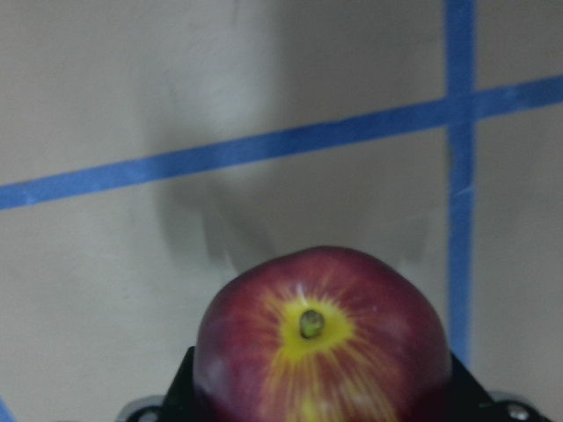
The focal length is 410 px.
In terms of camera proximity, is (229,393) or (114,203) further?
(114,203)

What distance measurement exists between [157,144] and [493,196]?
5.14 inches

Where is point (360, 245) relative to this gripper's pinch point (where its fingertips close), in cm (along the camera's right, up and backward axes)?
(1.9, 4.4, -0.9)

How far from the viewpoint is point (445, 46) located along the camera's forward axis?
136 mm

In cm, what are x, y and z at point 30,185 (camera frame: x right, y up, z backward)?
(-9.8, 1.1, -15.8)

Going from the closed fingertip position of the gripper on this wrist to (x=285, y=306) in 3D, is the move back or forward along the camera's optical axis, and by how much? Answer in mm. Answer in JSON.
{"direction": "back", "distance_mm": 31}

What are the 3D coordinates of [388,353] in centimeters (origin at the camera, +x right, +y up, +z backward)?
(3.0, -4.0, -11.6)

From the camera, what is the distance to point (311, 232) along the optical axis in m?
0.166

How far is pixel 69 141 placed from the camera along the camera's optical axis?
151 mm

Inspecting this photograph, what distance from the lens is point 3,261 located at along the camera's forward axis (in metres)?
0.173

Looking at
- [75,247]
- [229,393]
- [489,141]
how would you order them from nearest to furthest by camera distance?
[229,393] → [489,141] → [75,247]

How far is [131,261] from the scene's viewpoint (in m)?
0.173

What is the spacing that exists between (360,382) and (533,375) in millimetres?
137

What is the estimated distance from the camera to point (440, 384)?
12.2 centimetres

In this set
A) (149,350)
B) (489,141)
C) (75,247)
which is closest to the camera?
(489,141)

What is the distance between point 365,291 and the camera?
0.407 feet

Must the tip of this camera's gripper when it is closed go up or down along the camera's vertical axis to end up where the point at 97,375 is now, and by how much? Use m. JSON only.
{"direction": "down", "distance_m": 0.023}

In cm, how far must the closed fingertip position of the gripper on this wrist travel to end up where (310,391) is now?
4.8

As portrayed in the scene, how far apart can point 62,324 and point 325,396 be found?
0.448 ft

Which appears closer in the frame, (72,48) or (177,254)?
(72,48)

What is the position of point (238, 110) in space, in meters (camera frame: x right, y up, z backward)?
(-0.016, 0.037, -0.145)

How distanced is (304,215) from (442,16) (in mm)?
84

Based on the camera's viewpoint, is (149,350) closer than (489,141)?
No

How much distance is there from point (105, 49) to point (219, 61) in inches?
1.51

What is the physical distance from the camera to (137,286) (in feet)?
0.585

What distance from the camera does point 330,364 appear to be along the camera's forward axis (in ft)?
0.378

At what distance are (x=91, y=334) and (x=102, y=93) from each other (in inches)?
4.44
